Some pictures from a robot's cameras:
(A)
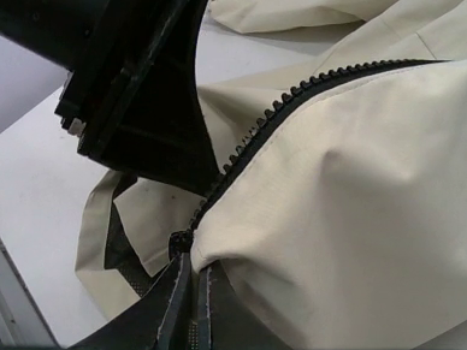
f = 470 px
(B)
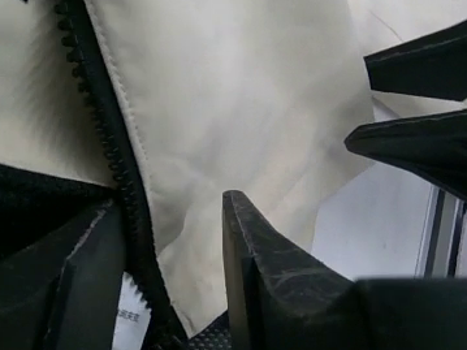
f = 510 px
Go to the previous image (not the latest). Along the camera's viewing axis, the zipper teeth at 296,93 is 0.15 m out.
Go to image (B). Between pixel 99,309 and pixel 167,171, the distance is 0.04 m.
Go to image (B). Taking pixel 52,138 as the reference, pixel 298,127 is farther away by 0.07 m.
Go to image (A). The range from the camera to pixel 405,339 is 0.18 m.
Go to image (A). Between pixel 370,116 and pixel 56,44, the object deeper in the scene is pixel 56,44.
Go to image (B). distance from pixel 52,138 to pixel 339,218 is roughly 0.18 m
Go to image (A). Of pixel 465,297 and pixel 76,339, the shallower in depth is pixel 465,297.
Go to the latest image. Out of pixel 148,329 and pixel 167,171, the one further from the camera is pixel 148,329.
